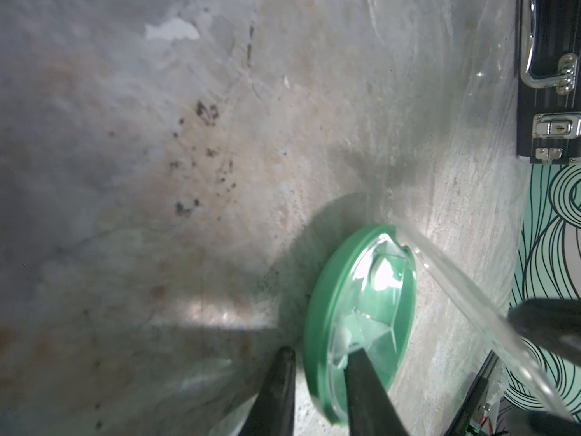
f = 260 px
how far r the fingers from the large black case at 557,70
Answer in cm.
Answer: 32.2 cm
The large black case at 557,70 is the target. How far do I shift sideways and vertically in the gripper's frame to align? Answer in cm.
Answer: right: 22.7 cm, up: 8.4 cm
